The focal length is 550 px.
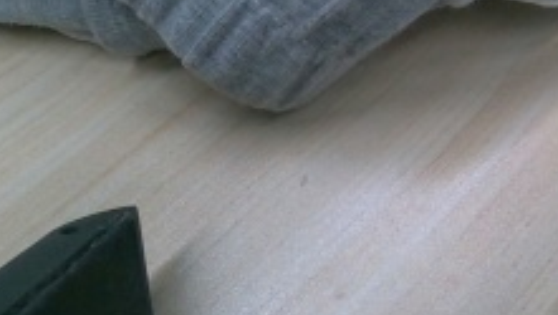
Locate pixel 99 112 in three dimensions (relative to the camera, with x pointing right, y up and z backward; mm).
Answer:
(-38, 10, -125)

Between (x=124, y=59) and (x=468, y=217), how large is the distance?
85 millimetres

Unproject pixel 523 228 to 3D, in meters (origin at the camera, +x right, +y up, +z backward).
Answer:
(0.047, -0.014, -0.100)

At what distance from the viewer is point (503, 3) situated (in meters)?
0.128

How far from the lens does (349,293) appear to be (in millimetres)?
98

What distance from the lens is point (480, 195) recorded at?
105mm

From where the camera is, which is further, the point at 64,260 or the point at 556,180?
the point at 556,180

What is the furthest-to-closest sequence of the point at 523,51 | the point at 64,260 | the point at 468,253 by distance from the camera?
the point at 523,51, the point at 468,253, the point at 64,260

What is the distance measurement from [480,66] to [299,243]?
2.28 inches

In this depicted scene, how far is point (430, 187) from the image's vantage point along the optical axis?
0.107 m

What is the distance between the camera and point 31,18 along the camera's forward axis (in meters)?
0.133

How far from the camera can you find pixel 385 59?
0.124 meters

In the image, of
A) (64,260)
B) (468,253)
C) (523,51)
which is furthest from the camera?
(523,51)

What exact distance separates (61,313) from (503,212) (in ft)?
0.255

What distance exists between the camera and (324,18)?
4.06 inches

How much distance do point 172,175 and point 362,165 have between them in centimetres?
3.9

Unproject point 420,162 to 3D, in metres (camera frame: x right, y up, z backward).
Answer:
(0.029, -0.001, -0.110)

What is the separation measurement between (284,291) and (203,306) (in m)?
0.015

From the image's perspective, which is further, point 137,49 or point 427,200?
point 137,49

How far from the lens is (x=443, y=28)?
4.98 inches

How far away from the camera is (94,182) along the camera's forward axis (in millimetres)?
117

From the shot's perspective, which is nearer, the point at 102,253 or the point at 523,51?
the point at 102,253

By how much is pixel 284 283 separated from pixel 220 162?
0.029 meters
